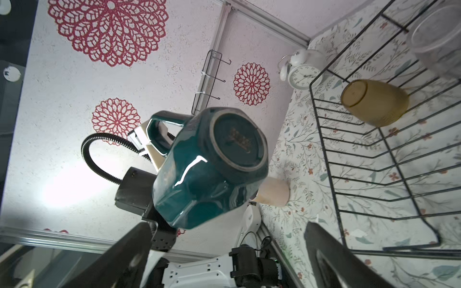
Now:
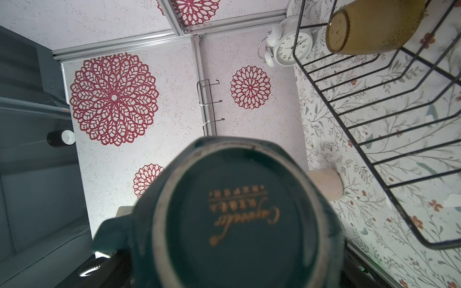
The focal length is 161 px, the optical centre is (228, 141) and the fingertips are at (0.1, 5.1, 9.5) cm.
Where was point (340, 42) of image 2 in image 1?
[352, 101]
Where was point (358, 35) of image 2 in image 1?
[365, 105]
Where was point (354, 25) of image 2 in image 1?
[367, 96]
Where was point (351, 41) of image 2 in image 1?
[359, 105]
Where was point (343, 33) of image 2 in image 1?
[357, 97]
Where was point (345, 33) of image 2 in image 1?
[359, 98]
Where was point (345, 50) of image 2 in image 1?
[352, 109]
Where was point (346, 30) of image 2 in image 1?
[361, 97]
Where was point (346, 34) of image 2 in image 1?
[360, 99]
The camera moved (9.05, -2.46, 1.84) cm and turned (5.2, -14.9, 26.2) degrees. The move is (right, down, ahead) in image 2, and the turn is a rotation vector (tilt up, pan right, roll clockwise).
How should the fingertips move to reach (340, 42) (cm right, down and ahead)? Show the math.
Match in image 1: (352, 101)
Lens distortion: small
Corrected for the turn = (352, 101) rotated by (-5.2, 14.9, -26.2) degrees = (390, 36)
Disparity in x = 390 - 340 = 50 px
Pixels from centre = 390 - 228 = 162 px
Depth = (focal length × move right - pixels from centre × move ahead) / disparity = (161 × 9.05 - 162 × 1.84) / 50 = (1457.05 - 298.08) / 50 = 1158.97 / 50 = 23.2 cm
Right of the camera ≈ 16.1 cm
Down from the camera ≈ -13.3 cm
From the fingertips = (right, down, depth) - fingertips = (16.1, -13.3, 23.2) - (0.1, 5.1, 9.5) = (16.0, -18.4, 13.7) cm
If I closed now, would that point be between the fingertips? no
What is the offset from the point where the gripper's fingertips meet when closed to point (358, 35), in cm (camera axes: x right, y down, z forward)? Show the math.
Match in image 1: (365, 105)
Lens distortion: small
Corrected for the turn = (365, 105) rotated by (-5.2, 14.9, -26.2) degrees = (411, 30)
Disparity in x = 411 - 358 = 53 px
Pixels from centre = 411 - 228 = 183 px
Depth = (focal length × move right - pixels from centre × move ahead) / disparity = (161 × 9.05 - 183 × 1.84) / 53 = (1457.05 - 336.72) / 53 = 1120.33 / 53 = 21.1 cm
Right of the camera ≈ 17.0 cm
Down from the camera ≈ -12.9 cm
From the fingertips = (right, down, depth) - fingertips = (17.0, -12.9, 21.1) - (0.1, 5.1, 9.5) = (16.9, -18.0, 11.6) cm
If I closed now, would that point be between the fingertips? no
